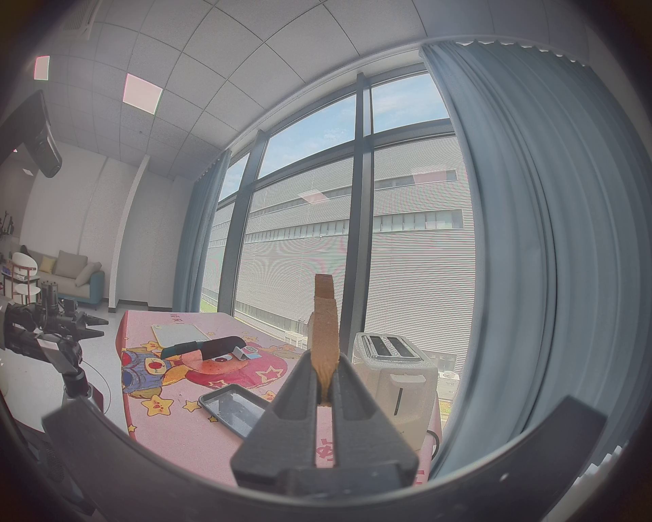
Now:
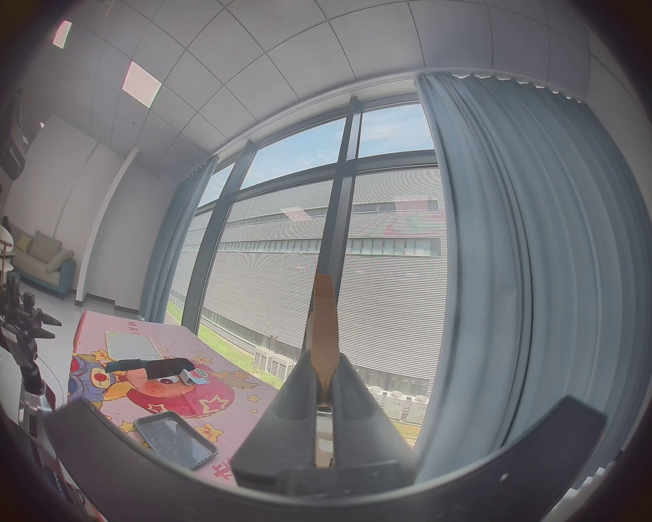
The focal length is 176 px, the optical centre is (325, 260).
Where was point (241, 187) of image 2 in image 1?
[259, 176]
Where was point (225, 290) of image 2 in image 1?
[255, 278]
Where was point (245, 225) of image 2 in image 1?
[266, 214]
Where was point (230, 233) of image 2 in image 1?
[253, 223]
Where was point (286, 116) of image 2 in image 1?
[294, 102]
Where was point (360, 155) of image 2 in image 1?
[375, 130]
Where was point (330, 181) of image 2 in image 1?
[345, 161]
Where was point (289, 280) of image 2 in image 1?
[317, 261]
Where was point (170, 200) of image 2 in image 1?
[188, 199]
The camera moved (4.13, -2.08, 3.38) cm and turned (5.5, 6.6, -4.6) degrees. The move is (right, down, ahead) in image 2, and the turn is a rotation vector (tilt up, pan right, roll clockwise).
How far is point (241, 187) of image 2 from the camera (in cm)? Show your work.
In image 1: (259, 176)
Lens distortion: too large to triangulate
Depth by eye ≈ 189.3 cm
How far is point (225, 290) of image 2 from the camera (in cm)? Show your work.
In image 1: (255, 278)
Lens distortion: too large to triangulate
Depth by eye ≈ 140.8 cm
